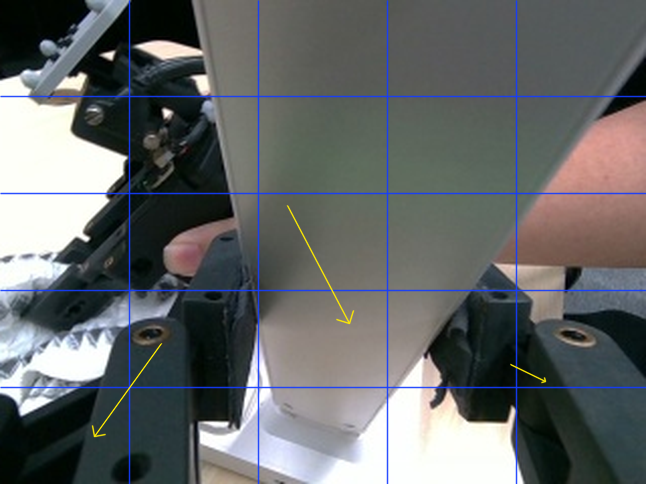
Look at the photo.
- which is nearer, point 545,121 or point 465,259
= point 545,121
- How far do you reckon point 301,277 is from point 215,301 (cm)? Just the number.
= 1.6
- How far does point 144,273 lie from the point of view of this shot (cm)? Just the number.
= 18.1
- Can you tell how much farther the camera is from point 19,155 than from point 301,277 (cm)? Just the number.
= 27.7
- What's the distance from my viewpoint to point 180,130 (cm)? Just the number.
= 15.7
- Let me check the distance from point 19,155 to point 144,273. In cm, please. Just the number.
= 26.9
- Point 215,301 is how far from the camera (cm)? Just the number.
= 7.6
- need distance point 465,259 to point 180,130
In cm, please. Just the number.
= 12.4
